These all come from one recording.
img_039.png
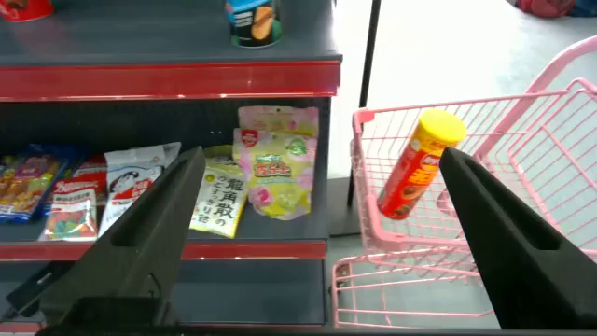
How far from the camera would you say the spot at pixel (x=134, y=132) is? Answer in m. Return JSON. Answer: {"result_m": 0.814}
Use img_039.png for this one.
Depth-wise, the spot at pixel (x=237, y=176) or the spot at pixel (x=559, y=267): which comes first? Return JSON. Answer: {"result": "spot at pixel (x=559, y=267)"}
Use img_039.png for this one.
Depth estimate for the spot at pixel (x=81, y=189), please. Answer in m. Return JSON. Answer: {"result_m": 0.714}
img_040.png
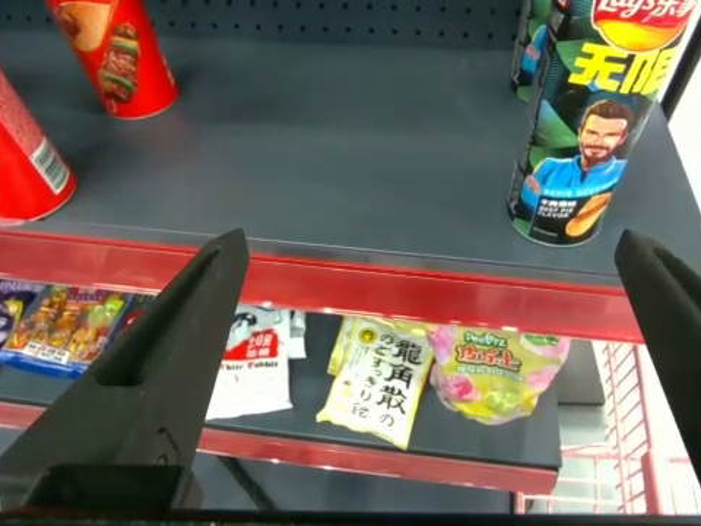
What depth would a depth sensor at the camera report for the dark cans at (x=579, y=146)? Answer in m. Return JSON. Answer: {"result_m": 0.247}
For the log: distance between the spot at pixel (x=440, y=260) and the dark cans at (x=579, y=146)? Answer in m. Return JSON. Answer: {"result_m": 0.107}
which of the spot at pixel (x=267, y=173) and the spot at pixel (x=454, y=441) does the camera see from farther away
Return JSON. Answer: {"result": "spot at pixel (x=454, y=441)"}
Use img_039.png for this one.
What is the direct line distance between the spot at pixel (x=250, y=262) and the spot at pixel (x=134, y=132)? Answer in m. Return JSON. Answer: {"result_m": 0.535}
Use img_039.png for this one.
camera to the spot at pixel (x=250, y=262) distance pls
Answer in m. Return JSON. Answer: {"result_m": 1.022}
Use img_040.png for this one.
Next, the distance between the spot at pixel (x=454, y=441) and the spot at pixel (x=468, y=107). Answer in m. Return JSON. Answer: {"result_m": 0.441}
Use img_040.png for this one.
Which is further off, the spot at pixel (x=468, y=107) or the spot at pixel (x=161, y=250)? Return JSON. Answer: {"result": "spot at pixel (x=468, y=107)"}
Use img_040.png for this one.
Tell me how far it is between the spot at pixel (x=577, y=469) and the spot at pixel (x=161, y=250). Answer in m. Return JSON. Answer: {"result_m": 1.030}
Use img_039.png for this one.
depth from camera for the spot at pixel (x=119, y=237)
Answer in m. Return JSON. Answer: {"result_m": 0.078}
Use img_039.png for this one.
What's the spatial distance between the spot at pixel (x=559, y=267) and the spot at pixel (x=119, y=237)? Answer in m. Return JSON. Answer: {"result_m": 0.103}
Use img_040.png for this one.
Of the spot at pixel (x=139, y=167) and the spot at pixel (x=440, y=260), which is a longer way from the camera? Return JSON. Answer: {"result": "spot at pixel (x=139, y=167)"}
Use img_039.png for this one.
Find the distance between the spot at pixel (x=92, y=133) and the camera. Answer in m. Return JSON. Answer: {"result_m": 0.818}
